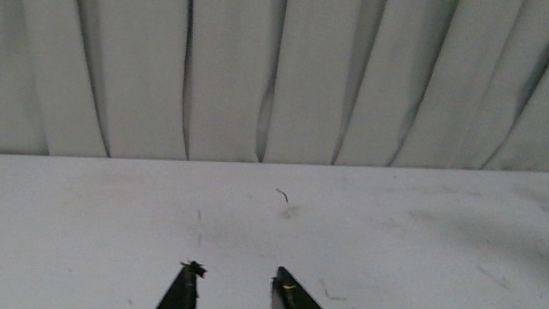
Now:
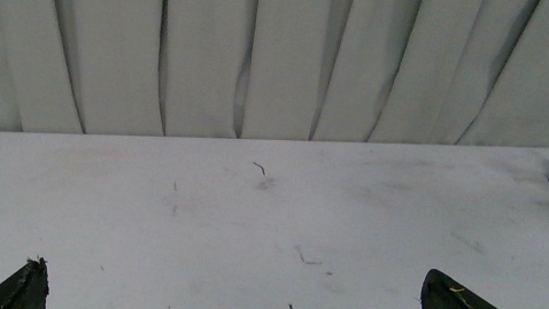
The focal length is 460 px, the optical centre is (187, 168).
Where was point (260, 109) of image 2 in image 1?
[283, 135]
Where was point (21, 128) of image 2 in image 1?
[47, 151]
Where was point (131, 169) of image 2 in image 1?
[156, 195]
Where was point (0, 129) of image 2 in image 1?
[27, 152]
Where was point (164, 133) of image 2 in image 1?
[188, 157]
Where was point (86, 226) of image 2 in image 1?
[114, 257]
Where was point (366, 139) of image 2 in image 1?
[389, 164]
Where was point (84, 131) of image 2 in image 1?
[109, 155]
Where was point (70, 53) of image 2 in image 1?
[96, 81]
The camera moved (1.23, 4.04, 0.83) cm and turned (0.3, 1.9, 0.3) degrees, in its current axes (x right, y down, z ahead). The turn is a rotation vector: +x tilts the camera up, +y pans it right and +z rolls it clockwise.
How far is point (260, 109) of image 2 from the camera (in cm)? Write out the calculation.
Match in image 1: (283, 135)
Lens distortion: small
Corrected for the turn = (283, 135) rotated by (-0.3, -1.9, -0.3) degrees = (267, 137)
Shift in y = 137 − 109 = 28 px
Pixels from centre = 137 − 168 = -31 px
Depth = (focal length × move down − pixels from centre × move ahead) / shift = (460 × 4.04 − (-31) × 0.83) / 28 = (1858.4 − (-25.73)) / 28 = 1884.13 / 28 = 67.3 cm
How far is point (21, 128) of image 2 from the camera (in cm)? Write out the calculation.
Match in image 1: (47, 151)
Lens distortion: small
Corrected for the turn = (47, 151) rotated by (-0.3, -1.9, -0.3) degrees = (30, 154)
Shift in y = 154 − 128 = 26 px
Pixels from centre = 154 − 168 = -14 px
Depth = (focal length × move down − pixels from centre × move ahead) / shift = (460 × 4.04 − (-14) × 0.83) / 26 = (1858.4 − (-11.62)) / 26 = 1870.02 / 26 = 71.9 cm
